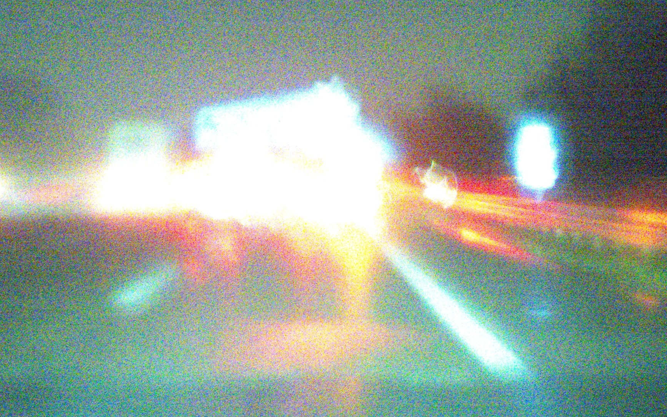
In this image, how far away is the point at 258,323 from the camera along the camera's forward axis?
14.0 meters

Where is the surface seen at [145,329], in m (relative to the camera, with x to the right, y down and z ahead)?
(-1.88, 1.20, 13.15)

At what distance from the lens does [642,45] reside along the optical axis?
38.2m

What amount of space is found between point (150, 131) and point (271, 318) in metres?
44.7

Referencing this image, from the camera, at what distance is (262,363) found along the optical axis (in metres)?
10.9

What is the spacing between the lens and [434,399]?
917 centimetres

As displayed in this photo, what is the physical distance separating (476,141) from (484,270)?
3.85 meters

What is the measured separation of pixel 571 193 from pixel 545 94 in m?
3.03

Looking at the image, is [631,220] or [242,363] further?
[631,220]

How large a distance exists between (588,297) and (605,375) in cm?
2897

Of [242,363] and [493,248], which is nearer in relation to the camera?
[242,363]

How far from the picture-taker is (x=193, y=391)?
959 centimetres

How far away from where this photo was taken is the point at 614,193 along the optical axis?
127ft

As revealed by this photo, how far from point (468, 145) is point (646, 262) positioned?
20.3 metres

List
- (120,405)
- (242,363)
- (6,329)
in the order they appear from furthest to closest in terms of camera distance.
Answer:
1. (6,329)
2. (242,363)
3. (120,405)

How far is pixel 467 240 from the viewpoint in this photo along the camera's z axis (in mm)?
39398

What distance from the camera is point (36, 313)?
48.3 feet

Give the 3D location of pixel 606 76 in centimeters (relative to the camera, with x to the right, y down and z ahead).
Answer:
(801, -385, 3845)

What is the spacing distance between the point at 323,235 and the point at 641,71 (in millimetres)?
11225

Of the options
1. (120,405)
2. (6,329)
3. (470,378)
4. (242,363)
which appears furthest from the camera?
(6,329)

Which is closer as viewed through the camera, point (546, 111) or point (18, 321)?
point (18, 321)

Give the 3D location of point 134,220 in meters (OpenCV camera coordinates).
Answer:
(-8.83, 0.52, 58.17)

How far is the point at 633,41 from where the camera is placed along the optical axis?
125ft
